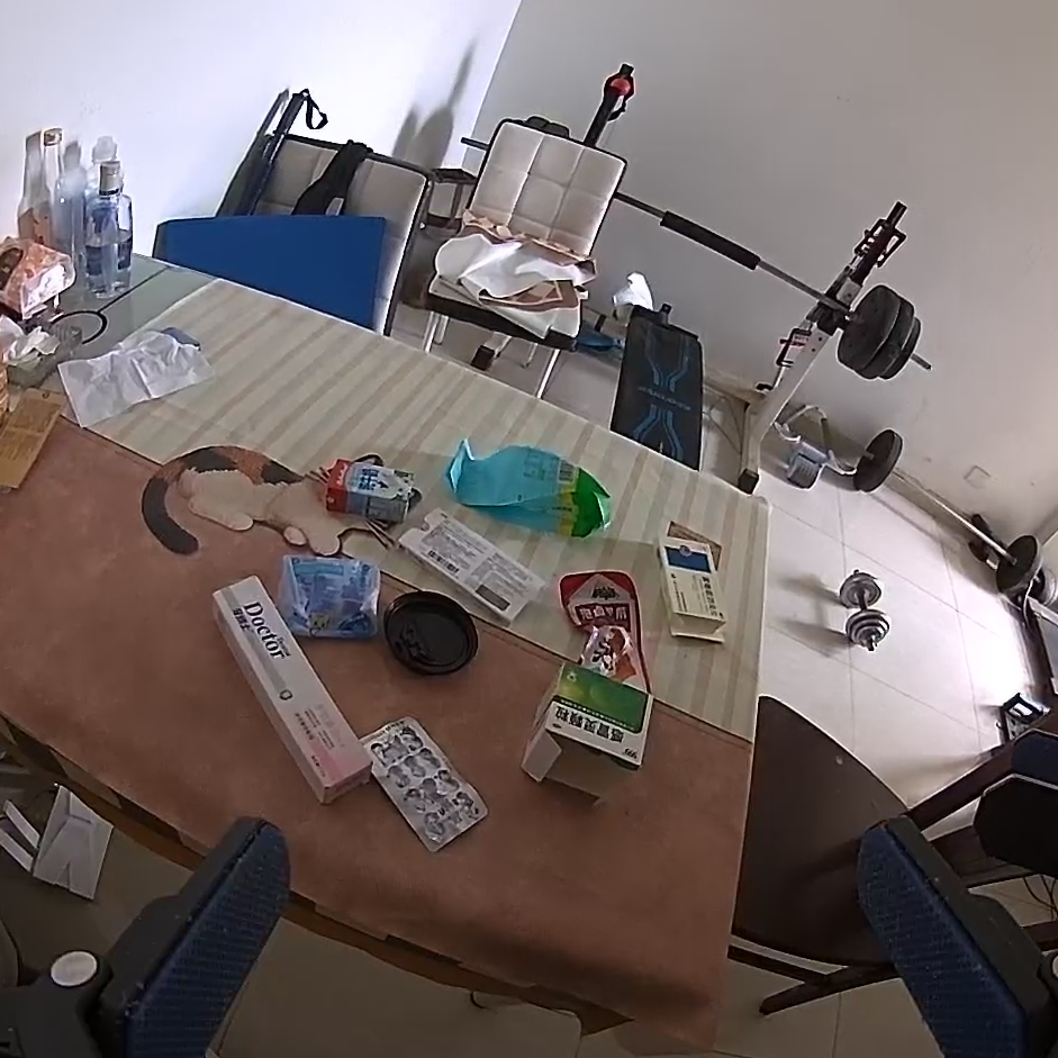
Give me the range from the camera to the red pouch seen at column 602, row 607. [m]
0.728 m
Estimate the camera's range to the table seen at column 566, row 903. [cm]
53.6 cm
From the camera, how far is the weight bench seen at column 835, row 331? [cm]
219.2 cm
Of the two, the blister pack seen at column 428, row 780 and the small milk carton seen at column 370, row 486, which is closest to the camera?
The blister pack
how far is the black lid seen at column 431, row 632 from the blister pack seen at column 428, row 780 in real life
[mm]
155 mm
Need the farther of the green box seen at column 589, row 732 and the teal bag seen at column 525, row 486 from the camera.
The teal bag
